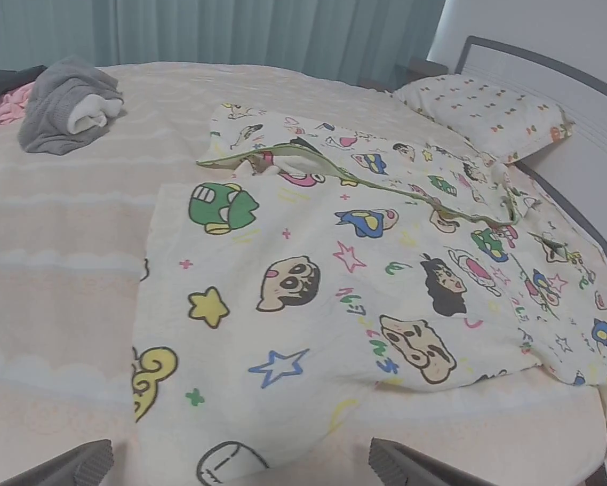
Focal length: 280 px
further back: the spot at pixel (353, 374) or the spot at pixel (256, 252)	The spot at pixel (256, 252)
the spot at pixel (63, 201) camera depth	18 cm
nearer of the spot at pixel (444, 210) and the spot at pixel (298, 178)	The spot at pixel (298, 178)
